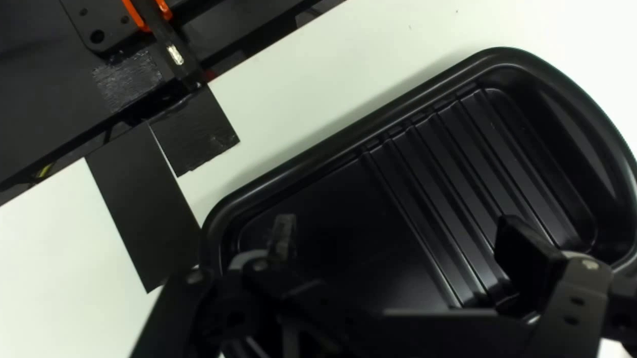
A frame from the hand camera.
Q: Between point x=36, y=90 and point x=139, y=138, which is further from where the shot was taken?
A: Point x=36, y=90.
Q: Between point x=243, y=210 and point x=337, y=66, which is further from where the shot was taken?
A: Point x=337, y=66.
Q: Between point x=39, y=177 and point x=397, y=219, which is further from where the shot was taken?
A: Point x=39, y=177.
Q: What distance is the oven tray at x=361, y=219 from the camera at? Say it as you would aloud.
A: Twenty-four centimetres.
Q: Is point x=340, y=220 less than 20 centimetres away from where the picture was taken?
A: No.
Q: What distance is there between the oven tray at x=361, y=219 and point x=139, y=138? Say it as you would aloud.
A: Sixteen centimetres.
